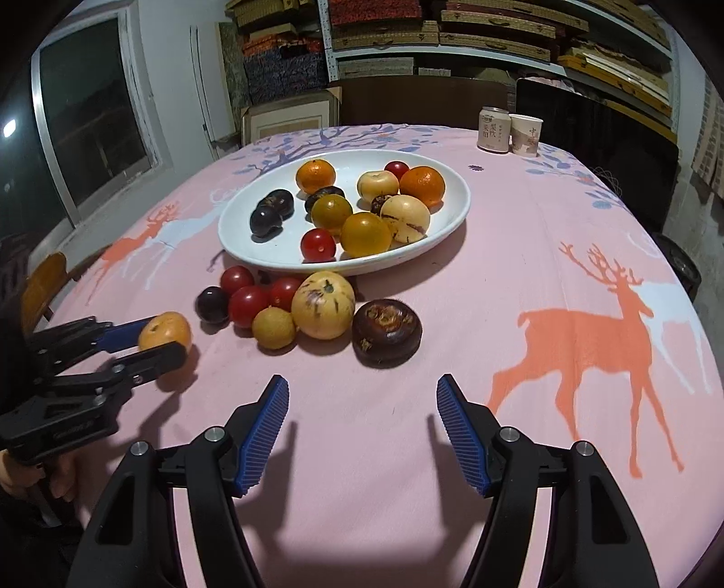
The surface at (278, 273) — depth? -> approx. 19.5 centimeters
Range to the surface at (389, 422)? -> approx. 13.8 centimeters
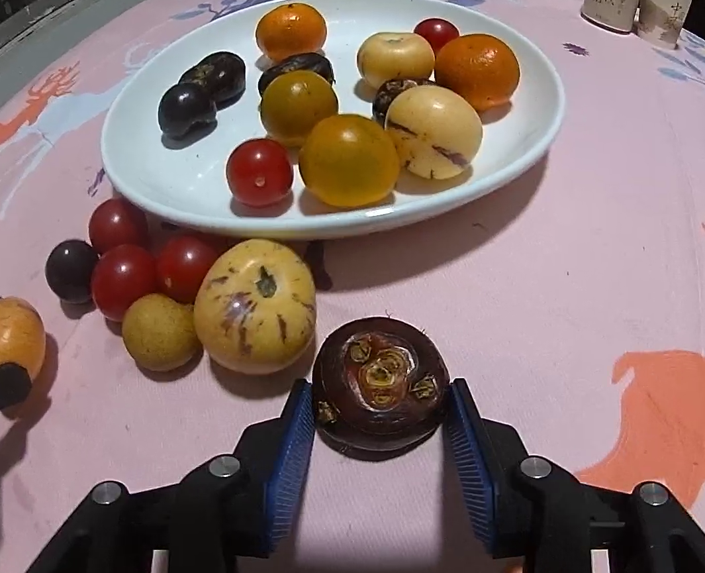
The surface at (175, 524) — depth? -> approx. 6.1 centimeters
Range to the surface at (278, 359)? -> approx. 11.9 centimeters
